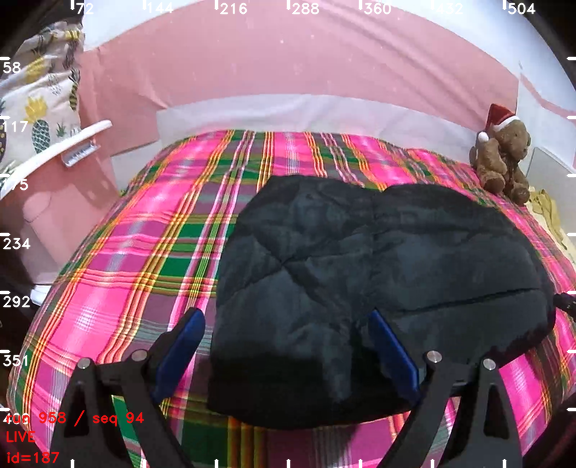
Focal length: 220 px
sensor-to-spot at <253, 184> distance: 17 inches.
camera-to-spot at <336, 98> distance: 26 inches.
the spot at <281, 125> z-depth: 29 inches.
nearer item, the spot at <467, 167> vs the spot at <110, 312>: The spot at <110, 312>.
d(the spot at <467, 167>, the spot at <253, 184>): 37 inches.
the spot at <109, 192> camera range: 19 inches.
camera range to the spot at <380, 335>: 4 inches.
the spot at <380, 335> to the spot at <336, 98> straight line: 32 inches.
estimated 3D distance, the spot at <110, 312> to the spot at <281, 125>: 30 inches.
